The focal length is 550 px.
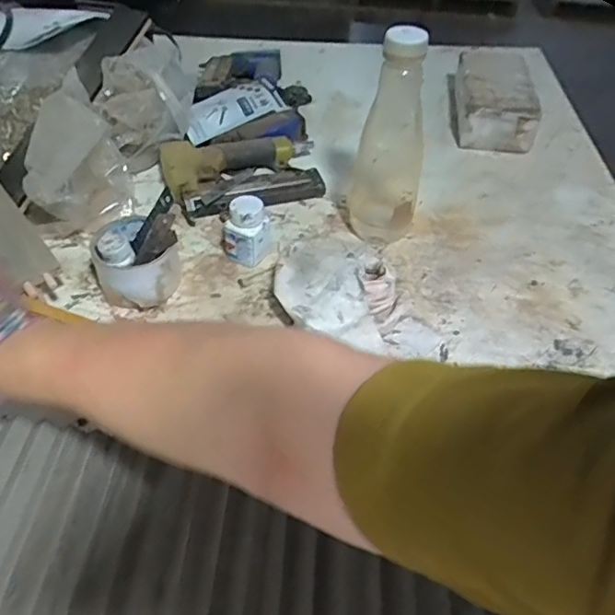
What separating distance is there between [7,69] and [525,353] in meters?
0.72

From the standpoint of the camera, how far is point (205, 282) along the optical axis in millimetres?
617

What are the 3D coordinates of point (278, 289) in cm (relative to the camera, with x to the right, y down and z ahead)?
(-3.0, -1.8, 56.0)

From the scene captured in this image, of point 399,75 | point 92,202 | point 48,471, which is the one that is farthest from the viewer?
point 92,202

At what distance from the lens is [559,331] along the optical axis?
1.854 ft

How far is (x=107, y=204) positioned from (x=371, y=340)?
380 mm

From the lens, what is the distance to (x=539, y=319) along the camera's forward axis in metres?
0.58

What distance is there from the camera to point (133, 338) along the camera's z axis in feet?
0.94

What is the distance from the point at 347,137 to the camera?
851 mm

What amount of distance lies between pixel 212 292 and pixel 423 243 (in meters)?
0.26

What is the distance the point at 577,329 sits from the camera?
1.861 ft

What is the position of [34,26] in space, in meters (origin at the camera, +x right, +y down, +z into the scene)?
(-0.373, -0.384, 0.749)

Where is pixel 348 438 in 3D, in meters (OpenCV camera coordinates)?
(0.015, 0.048, 0.201)

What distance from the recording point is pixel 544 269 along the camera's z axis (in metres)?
0.63

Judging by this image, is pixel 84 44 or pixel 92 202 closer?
pixel 92 202

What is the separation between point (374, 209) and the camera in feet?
2.22

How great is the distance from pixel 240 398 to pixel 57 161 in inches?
19.33

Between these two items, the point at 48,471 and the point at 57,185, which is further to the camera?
the point at 57,185

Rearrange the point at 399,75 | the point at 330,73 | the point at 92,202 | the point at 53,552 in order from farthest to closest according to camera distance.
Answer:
1. the point at 330,73
2. the point at 92,202
3. the point at 399,75
4. the point at 53,552

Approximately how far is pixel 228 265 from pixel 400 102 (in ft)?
0.85

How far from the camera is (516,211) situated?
29.06 inches

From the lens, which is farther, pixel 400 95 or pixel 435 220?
pixel 435 220

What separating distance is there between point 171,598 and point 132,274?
32.7cm
